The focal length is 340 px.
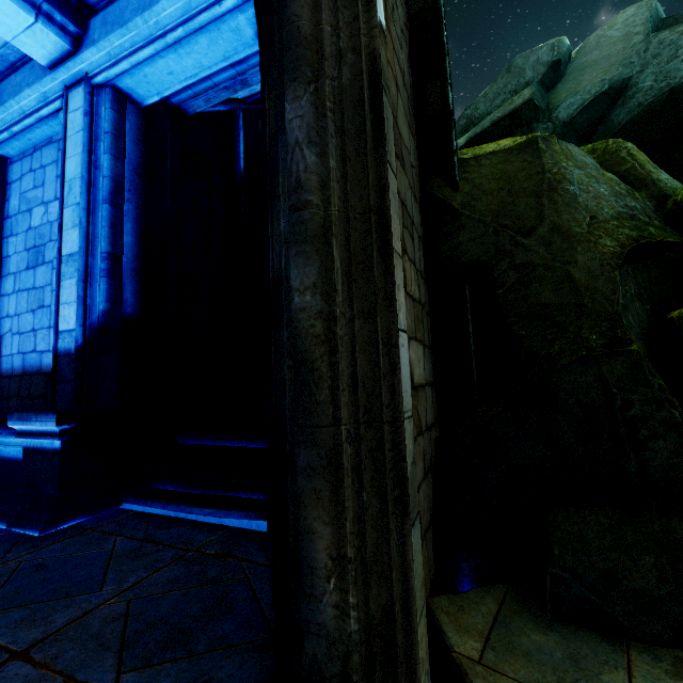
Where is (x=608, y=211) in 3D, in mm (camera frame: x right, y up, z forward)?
(2364, 1146, 3020)

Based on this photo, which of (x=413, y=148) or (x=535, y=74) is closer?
(x=413, y=148)

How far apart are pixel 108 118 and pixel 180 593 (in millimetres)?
5644

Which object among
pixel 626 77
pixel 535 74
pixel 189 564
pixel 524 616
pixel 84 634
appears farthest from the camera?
pixel 535 74

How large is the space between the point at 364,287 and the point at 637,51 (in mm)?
14465

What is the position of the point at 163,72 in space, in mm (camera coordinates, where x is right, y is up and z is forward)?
(-2335, 3542, 4488)

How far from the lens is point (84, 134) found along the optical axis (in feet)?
14.7

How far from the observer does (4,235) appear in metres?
5.86

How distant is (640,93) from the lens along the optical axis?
9883 mm

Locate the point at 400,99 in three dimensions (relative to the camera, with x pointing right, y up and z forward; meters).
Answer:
(0.48, 1.95, 2.76)

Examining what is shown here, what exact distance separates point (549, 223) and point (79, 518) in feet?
17.9

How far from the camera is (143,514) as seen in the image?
12.7 feet

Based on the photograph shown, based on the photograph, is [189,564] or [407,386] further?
[189,564]

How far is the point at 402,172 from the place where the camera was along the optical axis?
102 inches

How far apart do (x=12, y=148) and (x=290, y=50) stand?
702cm

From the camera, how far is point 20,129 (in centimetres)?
531

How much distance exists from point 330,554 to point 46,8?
21.4 ft

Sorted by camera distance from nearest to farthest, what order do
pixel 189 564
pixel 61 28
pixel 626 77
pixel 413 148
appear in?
pixel 189 564 < pixel 413 148 < pixel 61 28 < pixel 626 77

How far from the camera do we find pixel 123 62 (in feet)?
14.2

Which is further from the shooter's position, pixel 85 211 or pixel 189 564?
pixel 85 211

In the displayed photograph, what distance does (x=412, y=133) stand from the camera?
3236 millimetres

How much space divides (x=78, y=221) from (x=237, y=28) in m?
3.06

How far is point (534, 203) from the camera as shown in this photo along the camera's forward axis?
2961 mm
